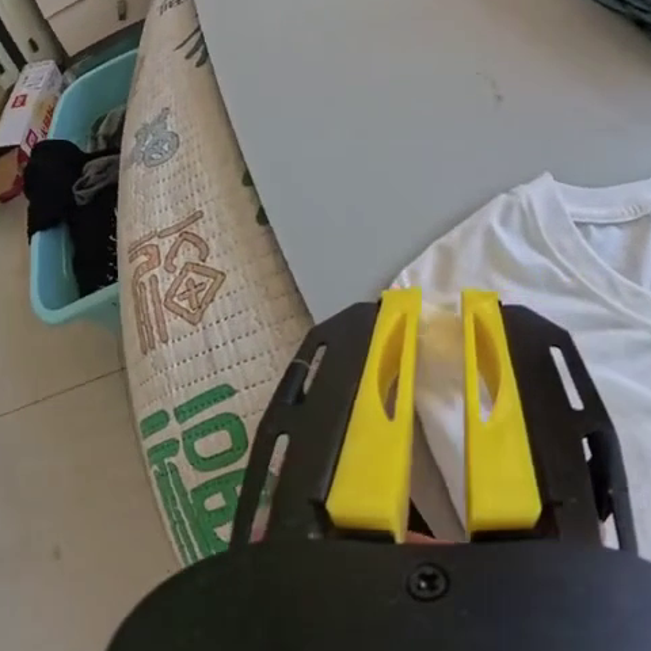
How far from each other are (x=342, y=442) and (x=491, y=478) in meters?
0.031

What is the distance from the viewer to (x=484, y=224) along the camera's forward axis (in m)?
0.206

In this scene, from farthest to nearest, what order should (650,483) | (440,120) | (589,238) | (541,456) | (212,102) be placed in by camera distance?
(212,102), (440,120), (589,238), (650,483), (541,456)

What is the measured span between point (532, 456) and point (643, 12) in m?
0.561

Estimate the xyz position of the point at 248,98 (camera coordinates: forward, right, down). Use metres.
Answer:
(0.275, -0.071, -0.177)

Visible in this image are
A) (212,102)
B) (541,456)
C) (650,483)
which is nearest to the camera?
(541,456)

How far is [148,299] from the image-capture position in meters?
0.259

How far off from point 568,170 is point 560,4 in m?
0.294

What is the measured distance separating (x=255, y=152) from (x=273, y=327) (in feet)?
0.413

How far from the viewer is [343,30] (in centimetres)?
29.3

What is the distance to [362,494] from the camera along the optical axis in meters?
0.069

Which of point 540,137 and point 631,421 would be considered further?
point 540,137

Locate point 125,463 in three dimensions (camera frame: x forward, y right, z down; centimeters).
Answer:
(78.1, -45.4, 30.2)

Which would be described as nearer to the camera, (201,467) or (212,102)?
(201,467)

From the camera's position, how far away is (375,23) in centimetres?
29.2

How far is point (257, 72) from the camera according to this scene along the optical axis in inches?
11.24

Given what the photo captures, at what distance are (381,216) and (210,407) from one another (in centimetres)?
15.2

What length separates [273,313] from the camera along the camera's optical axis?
0.228 metres

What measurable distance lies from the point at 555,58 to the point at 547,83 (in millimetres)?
49

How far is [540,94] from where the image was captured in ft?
0.789

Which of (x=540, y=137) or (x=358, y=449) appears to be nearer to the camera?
(x=358, y=449)

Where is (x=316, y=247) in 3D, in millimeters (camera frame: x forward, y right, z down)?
(223, -6, -45)

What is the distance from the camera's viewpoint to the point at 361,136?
24.6cm
